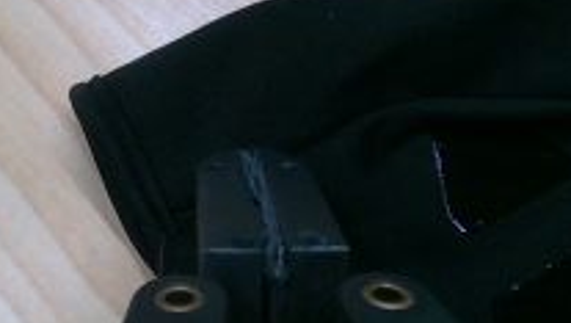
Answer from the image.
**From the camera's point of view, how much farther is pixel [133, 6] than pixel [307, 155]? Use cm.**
It's 2.6 cm deeper.

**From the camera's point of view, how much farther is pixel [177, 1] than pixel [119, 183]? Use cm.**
It's 3.6 cm deeper.

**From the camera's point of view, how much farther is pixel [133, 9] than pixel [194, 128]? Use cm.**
It's 2.7 cm deeper.

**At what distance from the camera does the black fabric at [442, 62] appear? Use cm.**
Depth: 12.2 cm.

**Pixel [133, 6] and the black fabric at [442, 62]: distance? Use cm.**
Estimated: 7.1 cm.

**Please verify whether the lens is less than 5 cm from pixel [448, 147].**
no

